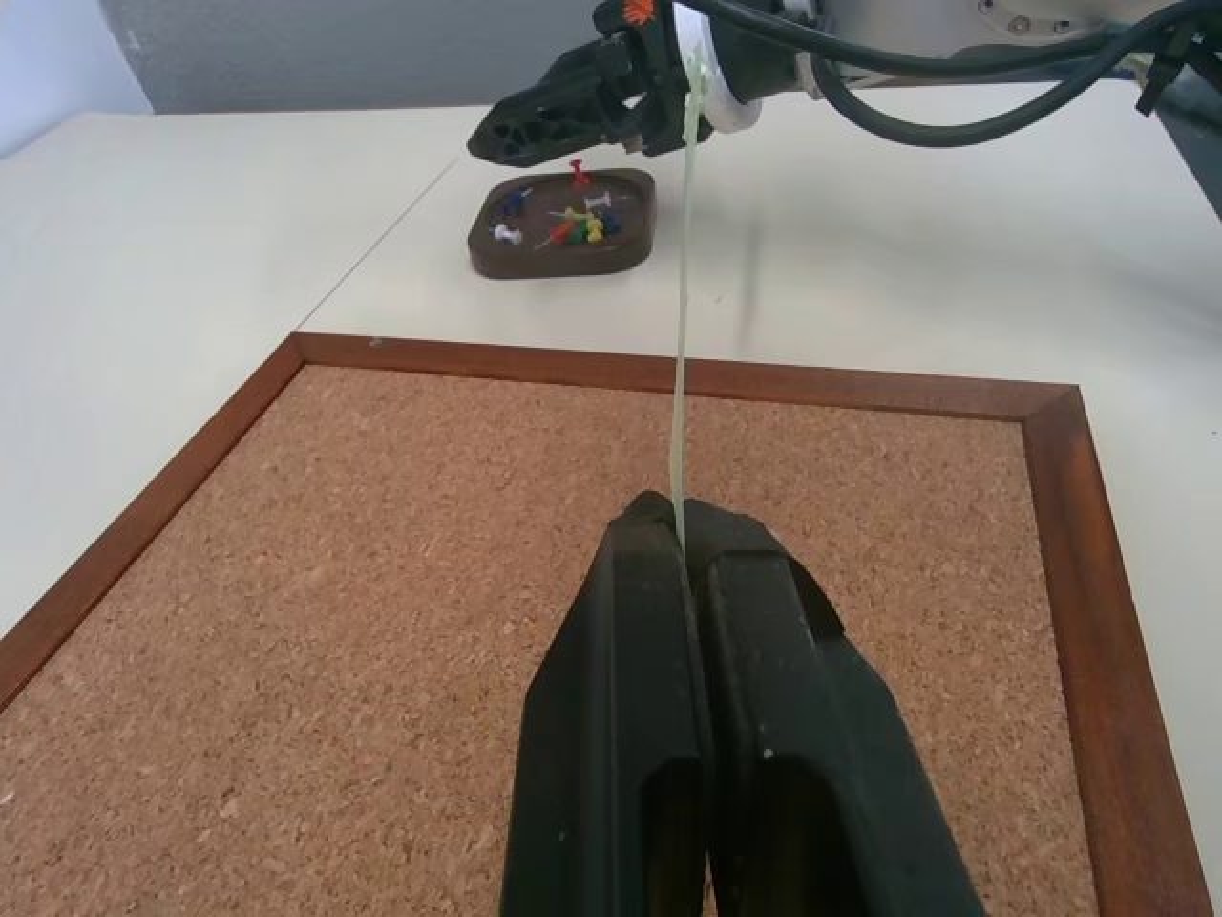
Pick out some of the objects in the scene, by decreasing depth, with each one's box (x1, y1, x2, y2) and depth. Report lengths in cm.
dark brown tray: [468, 168, 655, 279]; 37.7 cm
framed cork board: [0, 334, 1212, 917]; 19.6 cm

